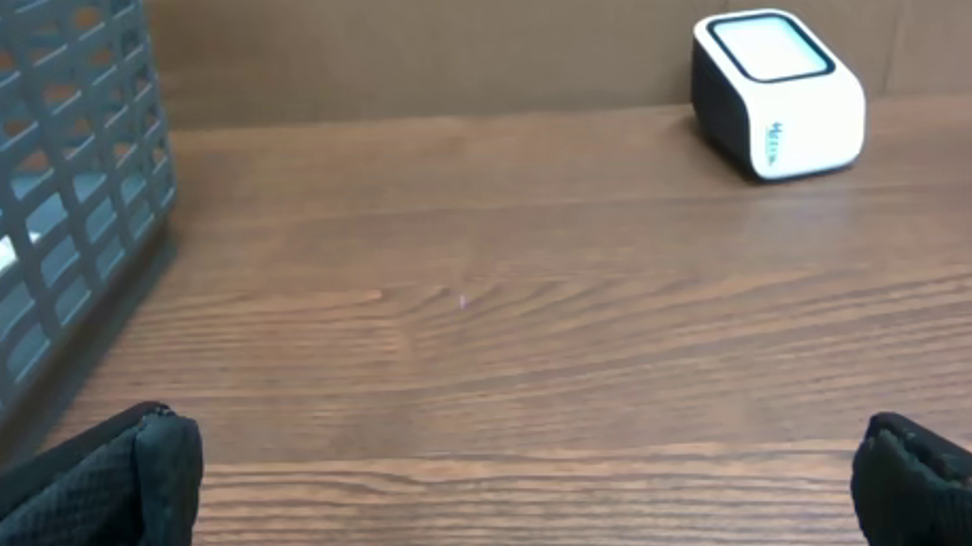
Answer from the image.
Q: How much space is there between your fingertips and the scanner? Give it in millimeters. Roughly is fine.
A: Approximately 419 mm.
